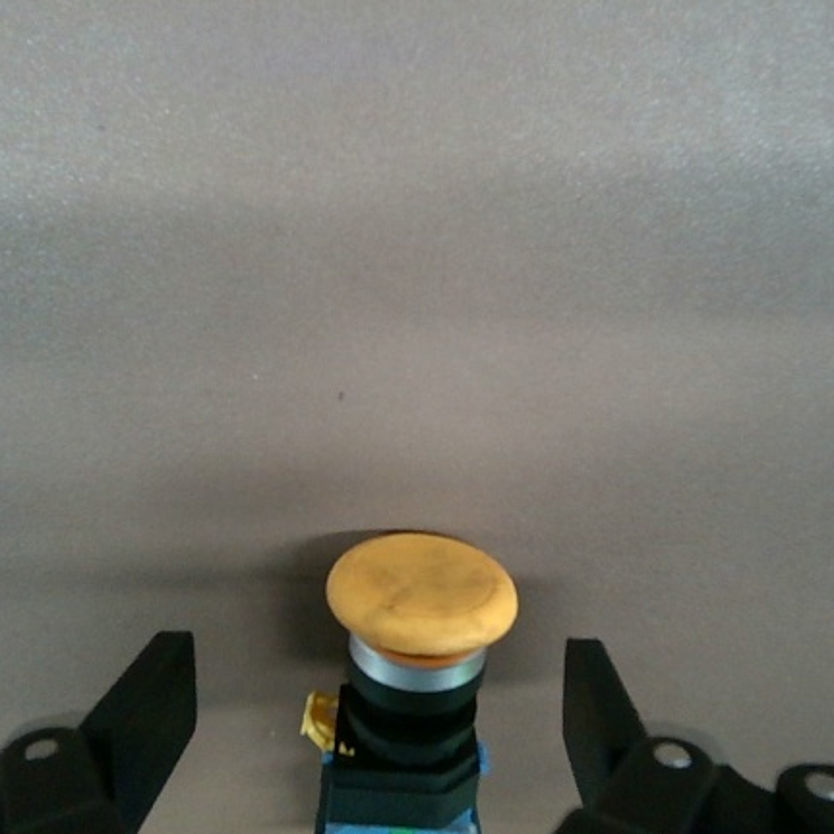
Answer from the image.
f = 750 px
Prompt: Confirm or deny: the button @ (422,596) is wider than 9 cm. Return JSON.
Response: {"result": false}

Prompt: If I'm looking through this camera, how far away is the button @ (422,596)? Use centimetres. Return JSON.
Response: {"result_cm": 14.7}

